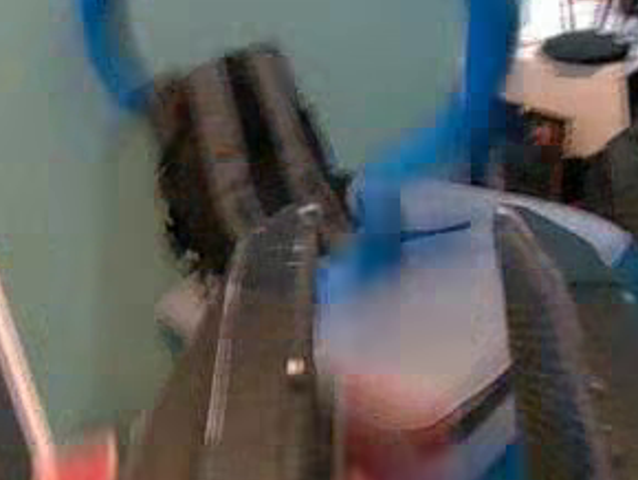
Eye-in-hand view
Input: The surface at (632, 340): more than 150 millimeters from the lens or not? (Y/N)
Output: N.
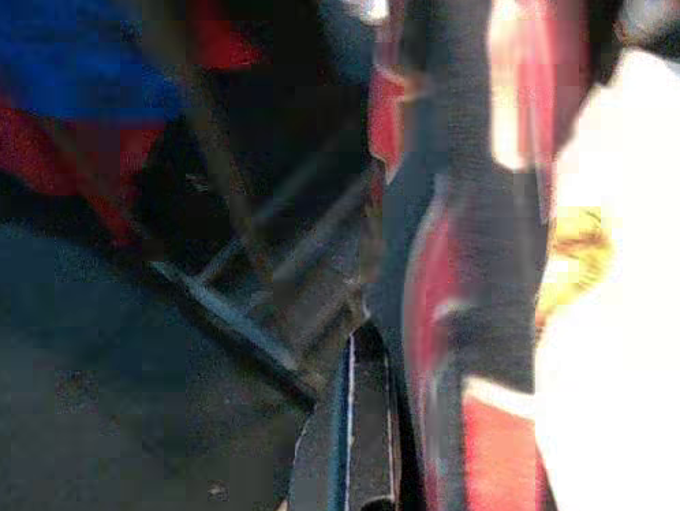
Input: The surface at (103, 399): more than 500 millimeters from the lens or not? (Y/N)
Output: Y.
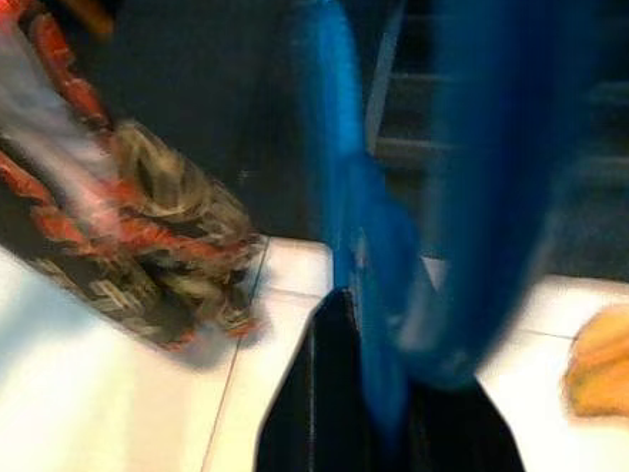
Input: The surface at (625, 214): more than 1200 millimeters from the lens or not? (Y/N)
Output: N.
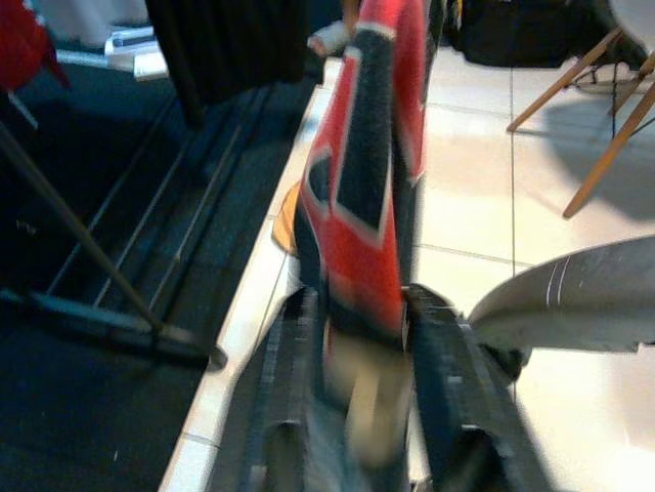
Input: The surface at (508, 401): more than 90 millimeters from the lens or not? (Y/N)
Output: N.
